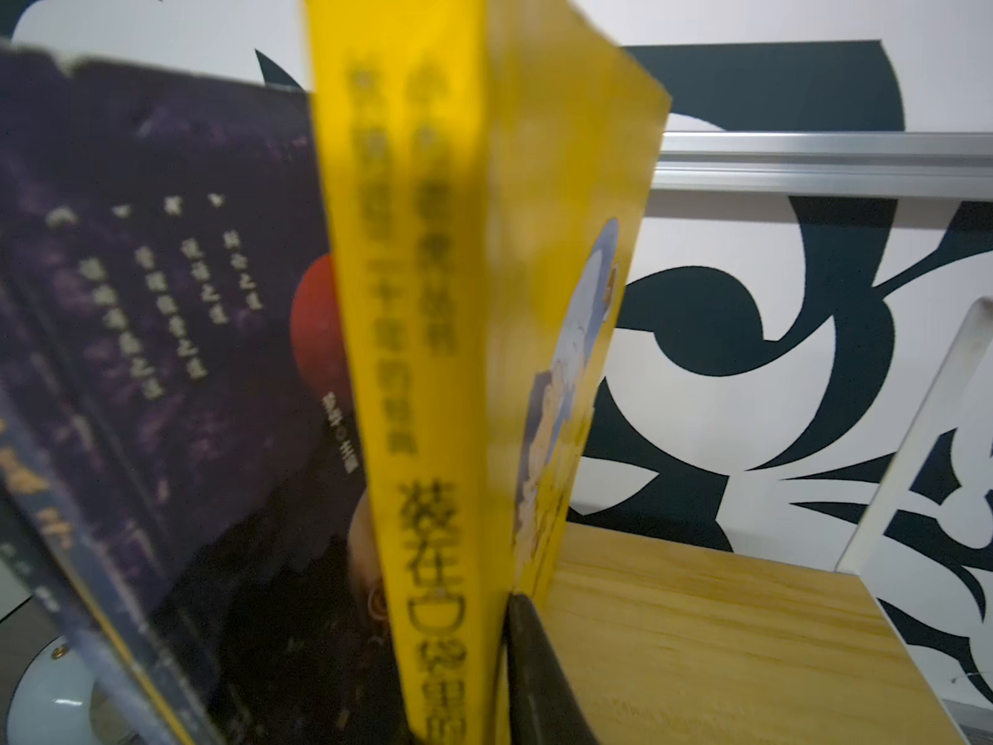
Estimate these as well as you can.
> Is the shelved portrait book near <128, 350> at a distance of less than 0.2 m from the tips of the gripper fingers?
Yes.
